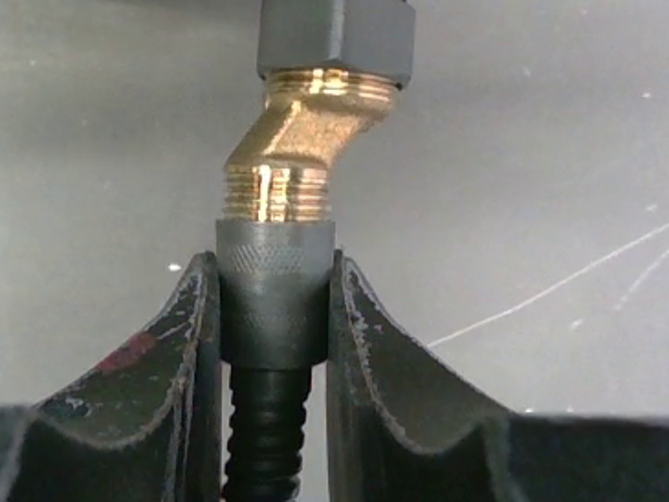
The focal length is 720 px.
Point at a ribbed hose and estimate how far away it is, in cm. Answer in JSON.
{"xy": [263, 464], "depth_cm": 12.1}
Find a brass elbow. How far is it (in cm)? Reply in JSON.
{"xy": [316, 110], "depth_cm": 12.5}
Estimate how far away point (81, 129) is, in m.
0.169
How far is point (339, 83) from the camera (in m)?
0.123
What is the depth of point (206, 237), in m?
0.181
